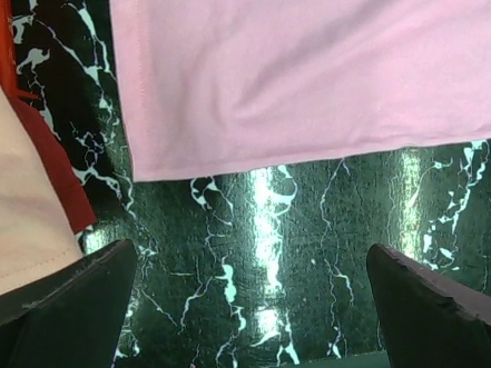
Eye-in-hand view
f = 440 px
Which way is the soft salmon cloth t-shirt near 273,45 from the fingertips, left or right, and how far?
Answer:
Right 0.012 meters
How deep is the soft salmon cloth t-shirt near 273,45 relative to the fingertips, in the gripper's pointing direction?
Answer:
Approx. 0.185 meters
